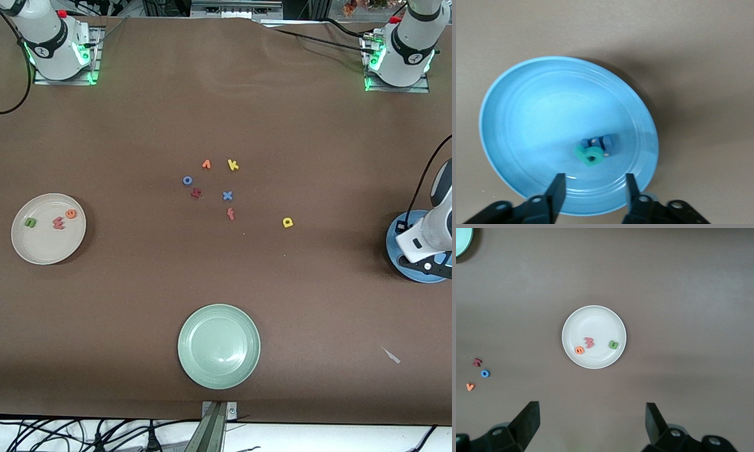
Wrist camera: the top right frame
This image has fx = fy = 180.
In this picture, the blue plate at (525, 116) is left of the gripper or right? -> Confirmed: left.
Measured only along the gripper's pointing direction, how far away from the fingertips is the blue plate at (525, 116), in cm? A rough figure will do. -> Estimated 4 centimeters.
